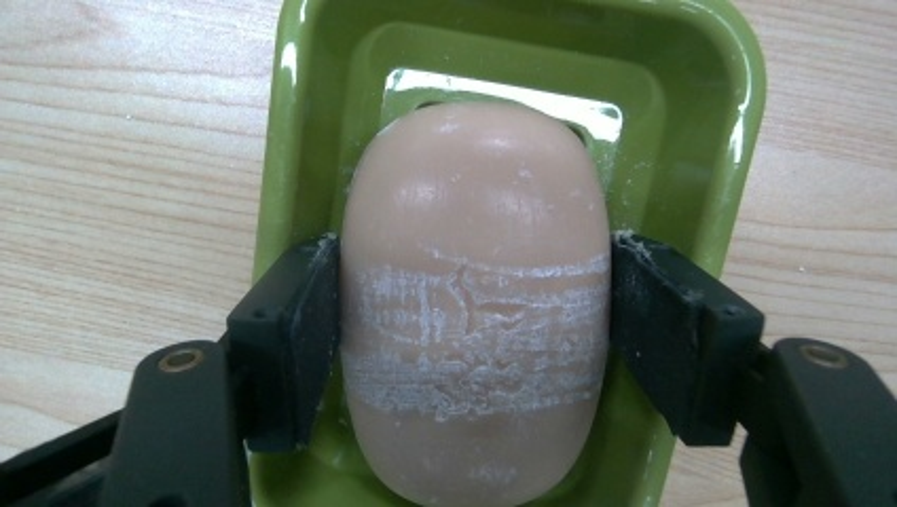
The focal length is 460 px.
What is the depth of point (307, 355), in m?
0.071
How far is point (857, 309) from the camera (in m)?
0.130
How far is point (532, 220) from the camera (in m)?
0.076
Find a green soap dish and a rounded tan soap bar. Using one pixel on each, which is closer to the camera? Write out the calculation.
Green soap dish: pixel (639, 68), depth ≈ 10.1 cm
Rounded tan soap bar: pixel (474, 275), depth ≈ 7.6 cm
Depths: 7.6 < 10.1
Closer to the camera: rounded tan soap bar
